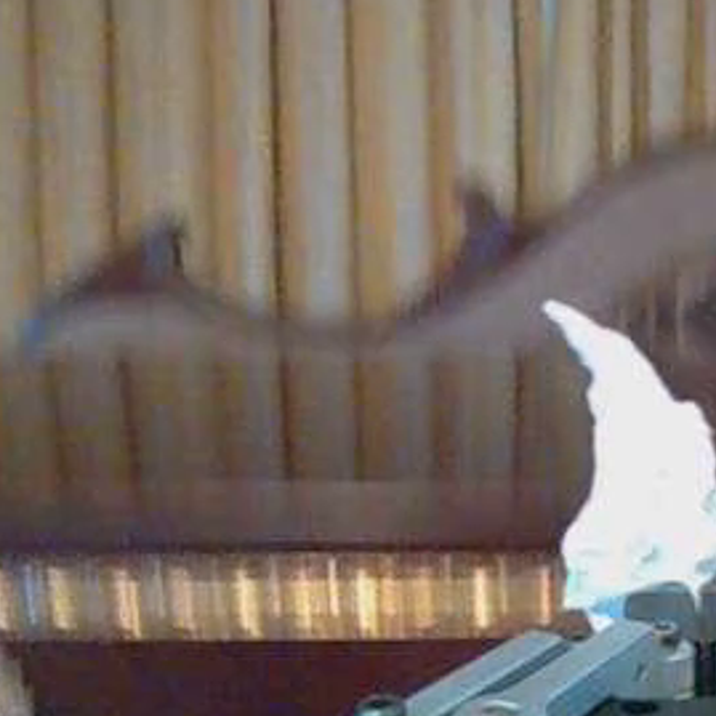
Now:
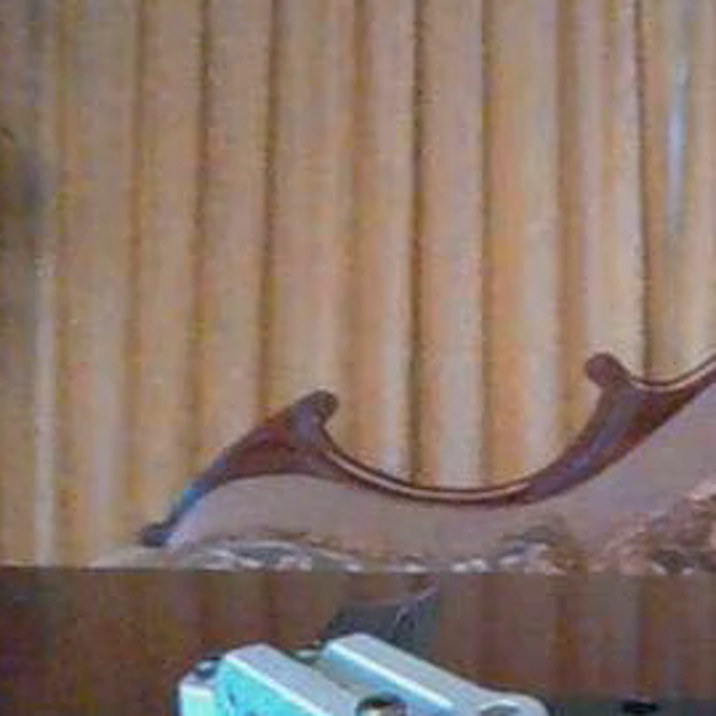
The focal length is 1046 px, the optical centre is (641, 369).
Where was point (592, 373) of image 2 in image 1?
[462, 204]
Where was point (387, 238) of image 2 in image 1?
[242, 65]
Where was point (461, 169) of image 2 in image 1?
out of view
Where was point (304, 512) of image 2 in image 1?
[162, 345]
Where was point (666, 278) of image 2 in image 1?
[540, 111]
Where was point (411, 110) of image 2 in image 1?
out of view
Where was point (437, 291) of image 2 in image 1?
[299, 123]
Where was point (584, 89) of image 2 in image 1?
out of view
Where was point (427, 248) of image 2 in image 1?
[286, 77]
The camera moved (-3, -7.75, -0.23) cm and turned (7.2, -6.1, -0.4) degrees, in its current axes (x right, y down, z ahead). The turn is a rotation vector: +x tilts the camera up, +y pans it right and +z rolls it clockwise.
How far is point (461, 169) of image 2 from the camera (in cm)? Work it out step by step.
Match in image 1: out of view, so can't triangulate
Depth by eye ≈ 253.6 cm
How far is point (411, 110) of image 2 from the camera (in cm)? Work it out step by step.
Match in image 1: out of view, so can't triangulate
Depth by eye ≈ 253.4 cm
